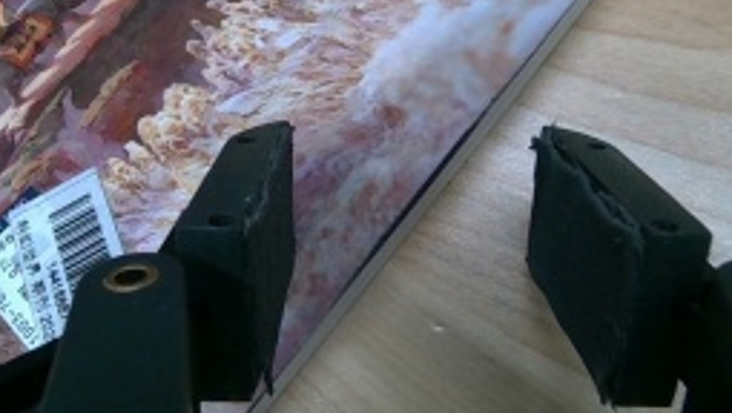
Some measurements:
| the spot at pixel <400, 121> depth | 0.125 m |
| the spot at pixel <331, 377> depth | 0.112 m |
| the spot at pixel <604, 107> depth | 0.119 m |
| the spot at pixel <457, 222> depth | 0.116 m |
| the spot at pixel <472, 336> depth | 0.110 m |
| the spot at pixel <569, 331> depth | 0.087 m |
